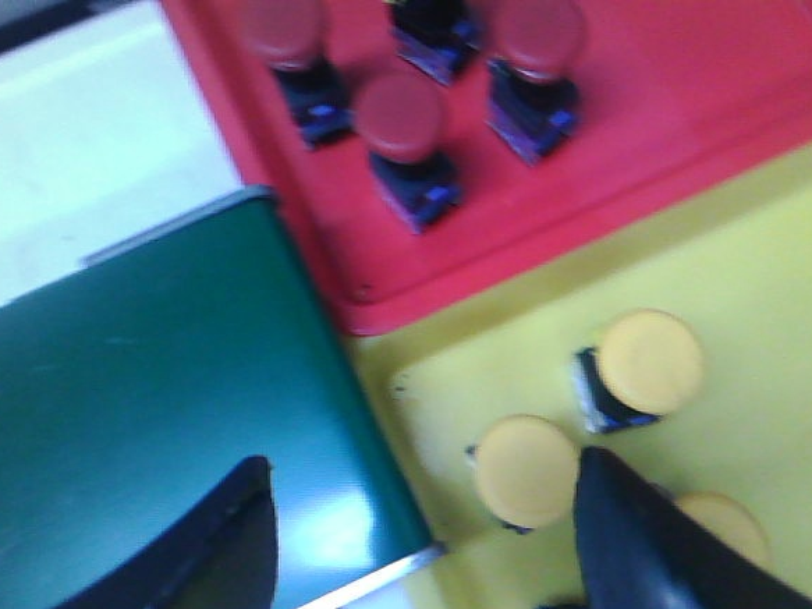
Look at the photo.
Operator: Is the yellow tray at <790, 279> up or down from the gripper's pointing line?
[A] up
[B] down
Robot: B
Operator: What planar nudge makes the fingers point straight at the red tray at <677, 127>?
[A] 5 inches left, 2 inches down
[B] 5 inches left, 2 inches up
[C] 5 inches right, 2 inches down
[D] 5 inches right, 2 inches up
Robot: D
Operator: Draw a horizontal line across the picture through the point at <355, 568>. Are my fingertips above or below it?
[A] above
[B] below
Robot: A
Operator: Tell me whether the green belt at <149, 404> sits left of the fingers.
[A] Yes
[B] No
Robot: A
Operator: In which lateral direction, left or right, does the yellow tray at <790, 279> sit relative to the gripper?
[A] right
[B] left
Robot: A
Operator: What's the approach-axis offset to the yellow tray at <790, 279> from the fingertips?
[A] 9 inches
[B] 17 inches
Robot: A
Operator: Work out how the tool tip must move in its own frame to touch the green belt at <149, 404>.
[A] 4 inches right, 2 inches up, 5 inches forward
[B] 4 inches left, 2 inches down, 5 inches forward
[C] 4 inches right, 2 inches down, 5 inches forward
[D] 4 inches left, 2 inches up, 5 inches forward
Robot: B
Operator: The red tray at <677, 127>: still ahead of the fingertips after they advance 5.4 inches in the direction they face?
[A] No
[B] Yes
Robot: B
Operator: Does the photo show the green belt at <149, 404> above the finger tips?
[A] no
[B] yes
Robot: B
